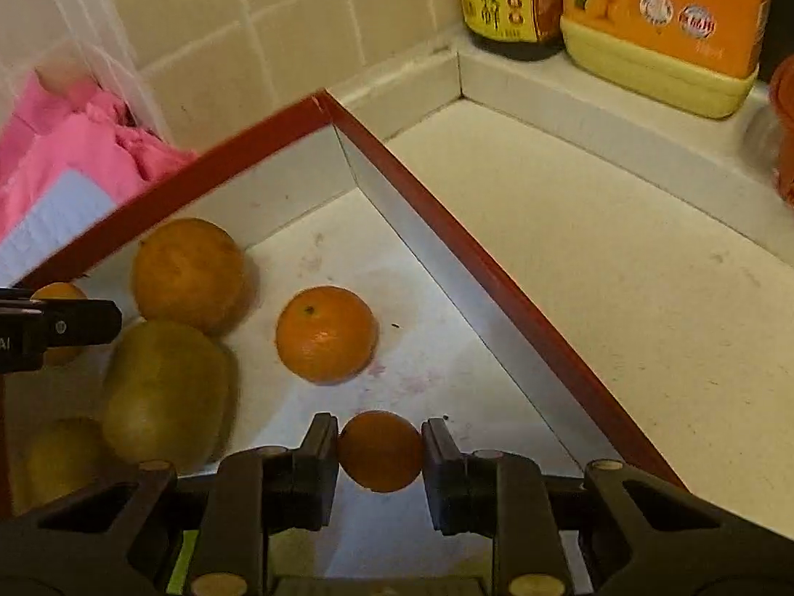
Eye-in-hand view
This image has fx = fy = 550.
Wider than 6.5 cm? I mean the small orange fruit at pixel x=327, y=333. No.
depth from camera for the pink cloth 34.7 cm.
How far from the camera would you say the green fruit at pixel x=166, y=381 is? 20.2 cm.
